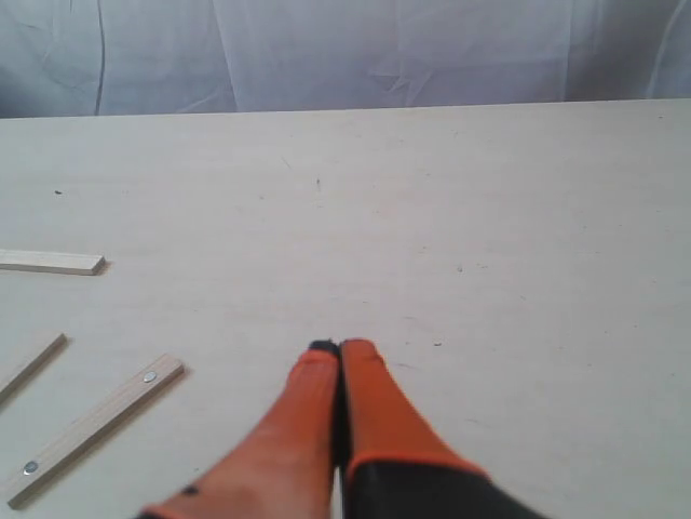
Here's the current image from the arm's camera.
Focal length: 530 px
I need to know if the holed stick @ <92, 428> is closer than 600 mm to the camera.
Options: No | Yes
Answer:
Yes
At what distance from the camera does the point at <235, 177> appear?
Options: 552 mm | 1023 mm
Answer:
552 mm
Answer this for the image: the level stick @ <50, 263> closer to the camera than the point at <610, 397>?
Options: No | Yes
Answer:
No
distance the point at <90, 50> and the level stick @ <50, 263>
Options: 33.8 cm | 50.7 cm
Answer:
50.7 cm
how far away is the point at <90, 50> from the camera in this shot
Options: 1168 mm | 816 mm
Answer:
816 mm
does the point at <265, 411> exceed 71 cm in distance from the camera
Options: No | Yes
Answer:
No
